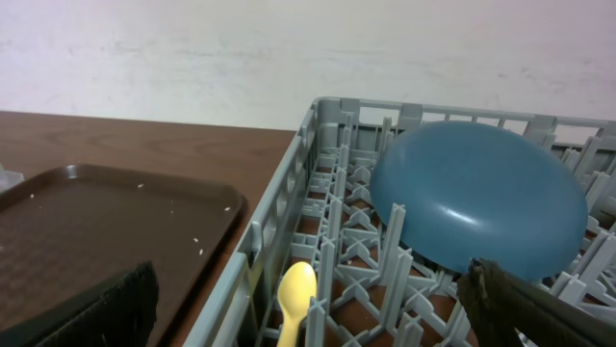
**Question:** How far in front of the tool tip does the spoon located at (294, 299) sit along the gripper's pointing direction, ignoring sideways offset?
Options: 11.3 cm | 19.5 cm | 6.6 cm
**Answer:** 11.3 cm

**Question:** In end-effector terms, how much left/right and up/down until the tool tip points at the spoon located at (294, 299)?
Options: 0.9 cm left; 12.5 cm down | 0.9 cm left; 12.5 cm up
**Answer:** 0.9 cm left; 12.5 cm down

